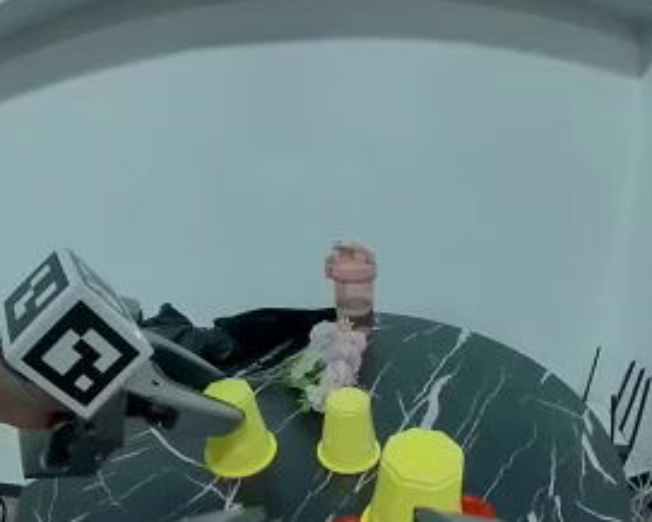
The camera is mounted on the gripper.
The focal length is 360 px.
**Give the depth of pixel column 292, row 159 relative to the camera. I need it in cm.**
79 cm.

**Please determine how far apart pixel column 301, row 378 and pixel column 196, row 56 are. I need it in cm.**
70 cm.

**How much more distant than pixel column 453, row 453 is pixel column 301, row 378 (cm)?**
30 cm.

**Which lies at the greater depth: pixel column 405, row 251 or pixel column 612, row 484?**
Pixel column 405, row 251.

**Find the depth of pixel column 196, row 56. I need it in cm.**
73 cm.

